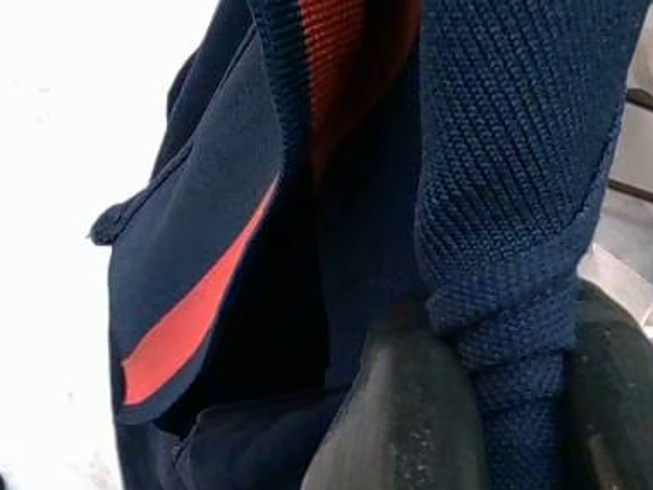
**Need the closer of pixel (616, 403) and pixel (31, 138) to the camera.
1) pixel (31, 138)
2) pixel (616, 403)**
2

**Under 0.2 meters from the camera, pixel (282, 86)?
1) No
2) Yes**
2

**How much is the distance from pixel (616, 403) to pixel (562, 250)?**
0.016 meters

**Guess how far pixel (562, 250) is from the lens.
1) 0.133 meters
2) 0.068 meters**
2

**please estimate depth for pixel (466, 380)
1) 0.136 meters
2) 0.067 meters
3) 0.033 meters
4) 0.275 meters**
2

